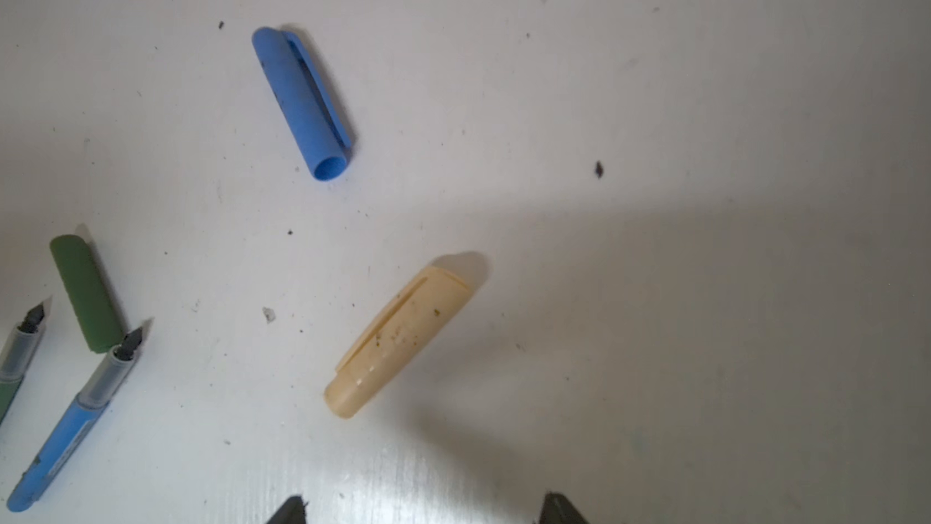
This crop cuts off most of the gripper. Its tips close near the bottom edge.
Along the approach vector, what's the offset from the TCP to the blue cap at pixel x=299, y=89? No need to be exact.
3 inches
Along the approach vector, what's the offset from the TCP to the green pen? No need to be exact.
4 inches
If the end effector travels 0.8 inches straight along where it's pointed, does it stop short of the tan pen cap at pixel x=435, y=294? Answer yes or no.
Yes
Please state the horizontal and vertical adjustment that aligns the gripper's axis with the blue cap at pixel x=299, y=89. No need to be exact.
Left 2 inches / up 4 inches
